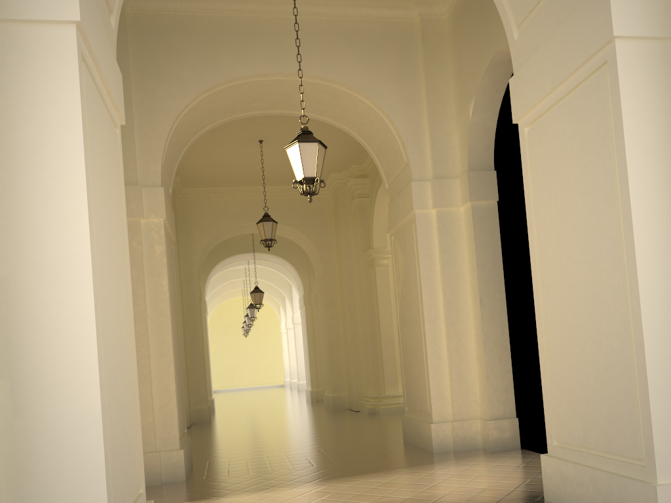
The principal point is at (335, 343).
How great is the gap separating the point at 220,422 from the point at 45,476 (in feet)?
41.5

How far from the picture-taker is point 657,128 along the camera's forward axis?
4102mm

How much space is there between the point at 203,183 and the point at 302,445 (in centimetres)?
889

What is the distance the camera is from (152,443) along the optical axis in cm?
759

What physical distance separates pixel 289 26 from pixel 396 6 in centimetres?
162

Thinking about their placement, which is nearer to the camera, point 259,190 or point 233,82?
point 233,82

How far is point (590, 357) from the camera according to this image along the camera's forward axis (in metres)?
4.62

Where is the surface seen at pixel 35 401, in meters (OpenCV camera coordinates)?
(-1.72, 0.33, 3.29)

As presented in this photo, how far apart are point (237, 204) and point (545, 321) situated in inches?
504

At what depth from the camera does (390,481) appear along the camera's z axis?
6.69 meters

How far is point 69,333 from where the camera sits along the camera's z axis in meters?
3.34

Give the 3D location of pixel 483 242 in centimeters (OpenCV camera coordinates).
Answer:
(213, -145, 824)

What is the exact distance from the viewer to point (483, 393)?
8267 mm

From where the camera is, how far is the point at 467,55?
315 inches

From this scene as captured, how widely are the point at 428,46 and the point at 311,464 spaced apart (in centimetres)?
640

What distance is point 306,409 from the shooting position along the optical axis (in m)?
17.9

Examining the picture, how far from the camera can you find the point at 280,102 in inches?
361

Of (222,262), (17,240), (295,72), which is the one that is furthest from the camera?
(222,262)

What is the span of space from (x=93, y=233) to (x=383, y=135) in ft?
21.2

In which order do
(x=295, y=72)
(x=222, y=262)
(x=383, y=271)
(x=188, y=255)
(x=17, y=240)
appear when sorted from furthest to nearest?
(x=222, y=262) > (x=188, y=255) > (x=383, y=271) > (x=295, y=72) > (x=17, y=240)

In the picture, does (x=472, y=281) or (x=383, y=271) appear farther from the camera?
(x=383, y=271)

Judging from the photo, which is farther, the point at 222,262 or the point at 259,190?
the point at 222,262

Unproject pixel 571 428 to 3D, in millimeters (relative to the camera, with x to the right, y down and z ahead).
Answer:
(2035, 738, 4945)
